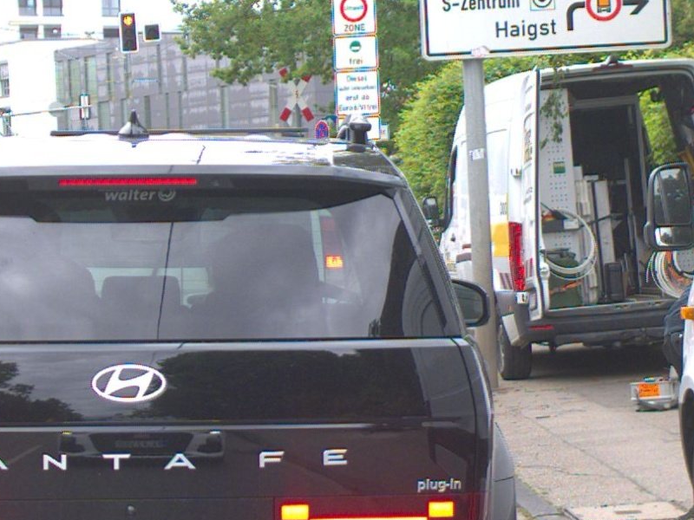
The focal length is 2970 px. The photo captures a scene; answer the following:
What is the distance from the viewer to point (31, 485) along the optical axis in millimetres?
6638

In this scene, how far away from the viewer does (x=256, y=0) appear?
65.4 m

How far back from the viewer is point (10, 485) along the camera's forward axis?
21.8ft

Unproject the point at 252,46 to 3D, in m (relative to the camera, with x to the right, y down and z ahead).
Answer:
(-2.11, -4.73, 66.16)

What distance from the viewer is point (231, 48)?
216 feet

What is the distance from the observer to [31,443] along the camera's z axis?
260 inches

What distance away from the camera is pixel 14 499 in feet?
21.9

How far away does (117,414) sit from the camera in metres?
6.59

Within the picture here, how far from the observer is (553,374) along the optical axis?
25.4 metres

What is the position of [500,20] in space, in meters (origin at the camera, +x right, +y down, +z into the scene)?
(1.25, -1.93, 24.14)

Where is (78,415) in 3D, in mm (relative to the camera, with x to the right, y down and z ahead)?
(-605, 348, 6689)

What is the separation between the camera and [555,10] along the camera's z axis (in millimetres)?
24079
